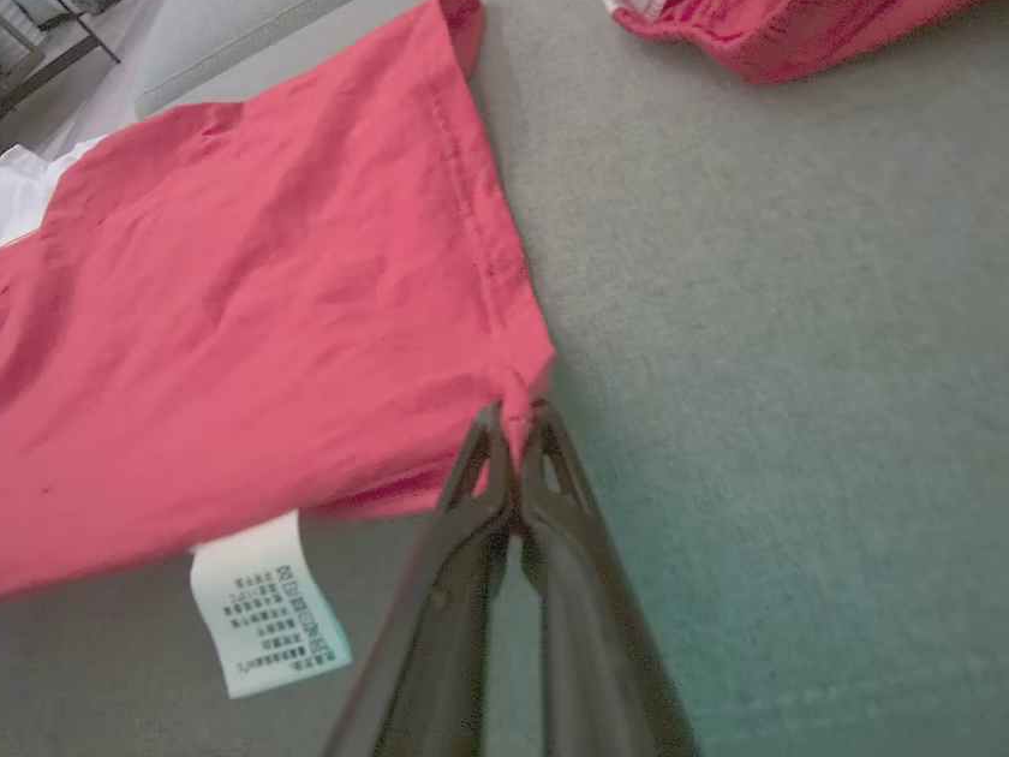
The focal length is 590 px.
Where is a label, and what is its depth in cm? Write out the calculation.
Position in the image: (282, 644)
Edges: (241, 533), (293, 681)
Apparent span = √((293 - 241)² + (681 - 533)²) = 157 px
Physical span ≈ 3.2 cm
Distance = focal length · physical span / apparent span = 590 · 3.2 / 157 = 12.0 cm
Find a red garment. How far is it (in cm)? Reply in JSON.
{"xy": [224, 356], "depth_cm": 21.8}
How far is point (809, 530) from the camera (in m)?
0.147
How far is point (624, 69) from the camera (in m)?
0.233
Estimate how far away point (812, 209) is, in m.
0.177
